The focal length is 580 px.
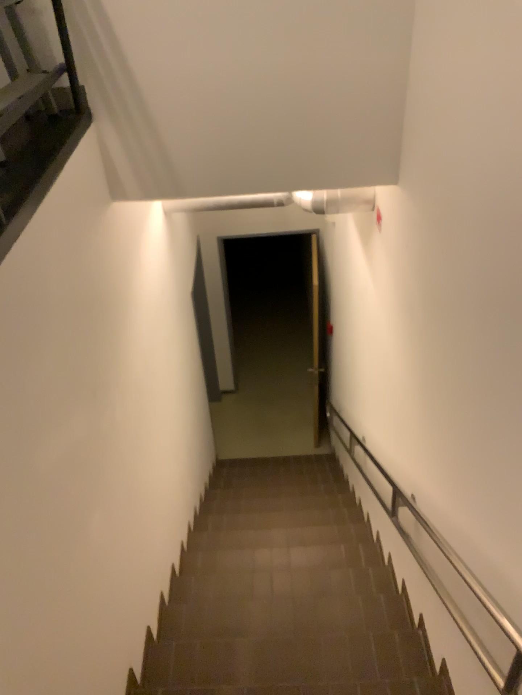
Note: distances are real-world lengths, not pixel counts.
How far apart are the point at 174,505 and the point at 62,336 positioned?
188 centimetres

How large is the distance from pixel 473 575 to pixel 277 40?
1.91 meters

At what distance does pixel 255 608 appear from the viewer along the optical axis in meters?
2.77

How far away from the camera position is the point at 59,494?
1.62 m

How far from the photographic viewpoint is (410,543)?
2541 mm

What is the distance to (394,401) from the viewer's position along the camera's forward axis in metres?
2.83

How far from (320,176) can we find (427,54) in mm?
633

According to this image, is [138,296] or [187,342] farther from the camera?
[187,342]

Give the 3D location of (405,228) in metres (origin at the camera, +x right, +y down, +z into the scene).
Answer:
(0.58, -0.45, 2.35)

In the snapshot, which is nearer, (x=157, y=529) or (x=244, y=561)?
(x=157, y=529)

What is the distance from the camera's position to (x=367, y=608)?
2.71 m

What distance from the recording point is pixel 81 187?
2.06 metres

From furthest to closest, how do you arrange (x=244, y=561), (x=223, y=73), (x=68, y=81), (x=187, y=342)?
(x=187, y=342)
(x=244, y=561)
(x=223, y=73)
(x=68, y=81)

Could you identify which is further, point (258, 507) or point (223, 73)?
point (258, 507)

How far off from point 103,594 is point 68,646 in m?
0.35

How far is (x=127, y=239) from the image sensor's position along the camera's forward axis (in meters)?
2.74

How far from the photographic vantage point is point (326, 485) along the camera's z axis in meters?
4.73

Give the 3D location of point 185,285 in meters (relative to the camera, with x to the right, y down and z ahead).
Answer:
(-0.58, -0.43, 4.56)

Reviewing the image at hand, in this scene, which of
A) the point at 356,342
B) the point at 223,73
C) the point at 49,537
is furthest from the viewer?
the point at 356,342

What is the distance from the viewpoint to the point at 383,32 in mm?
2109

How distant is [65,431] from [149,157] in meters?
1.21

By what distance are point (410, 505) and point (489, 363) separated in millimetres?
1218

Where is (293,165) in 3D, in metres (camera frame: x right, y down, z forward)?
(0.14, -0.71, 2.38)
